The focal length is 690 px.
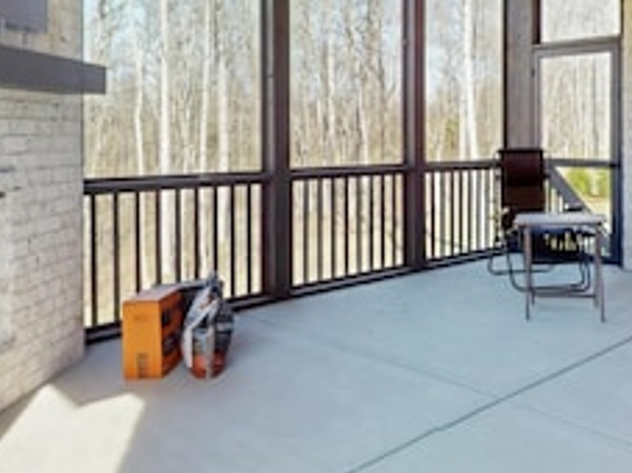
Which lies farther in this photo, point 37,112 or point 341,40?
point 341,40

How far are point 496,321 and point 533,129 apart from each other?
254 cm

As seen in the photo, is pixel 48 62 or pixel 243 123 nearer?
pixel 48 62

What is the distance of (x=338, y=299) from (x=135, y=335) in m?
1.62

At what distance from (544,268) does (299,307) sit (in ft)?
6.64

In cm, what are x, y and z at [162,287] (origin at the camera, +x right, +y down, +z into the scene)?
(-73, 23, 396)

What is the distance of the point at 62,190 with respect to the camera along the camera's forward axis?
12.4ft

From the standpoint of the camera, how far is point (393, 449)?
8.81 feet

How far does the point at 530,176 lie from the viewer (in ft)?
17.6

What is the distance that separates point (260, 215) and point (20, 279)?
5.55 ft

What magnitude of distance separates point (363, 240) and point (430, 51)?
1.66 meters

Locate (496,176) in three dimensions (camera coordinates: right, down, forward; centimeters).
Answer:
(170, -55, 616)

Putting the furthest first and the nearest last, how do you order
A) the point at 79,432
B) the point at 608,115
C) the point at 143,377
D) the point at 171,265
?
the point at 608,115
the point at 171,265
the point at 143,377
the point at 79,432

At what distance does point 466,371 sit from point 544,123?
3350 mm

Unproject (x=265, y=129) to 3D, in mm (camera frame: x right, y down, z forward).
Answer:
(-286, -745, 4801)

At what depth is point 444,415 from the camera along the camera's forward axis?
2.92 meters

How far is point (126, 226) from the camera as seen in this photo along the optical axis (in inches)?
176

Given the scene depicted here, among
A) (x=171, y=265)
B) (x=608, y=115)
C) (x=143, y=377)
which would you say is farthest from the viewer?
(x=608, y=115)

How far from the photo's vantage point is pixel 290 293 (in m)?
4.99

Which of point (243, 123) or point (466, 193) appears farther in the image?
point (466, 193)

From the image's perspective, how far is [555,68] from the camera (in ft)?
19.0

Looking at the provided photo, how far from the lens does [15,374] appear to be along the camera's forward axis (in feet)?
11.4

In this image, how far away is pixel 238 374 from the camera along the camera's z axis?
3.62 meters
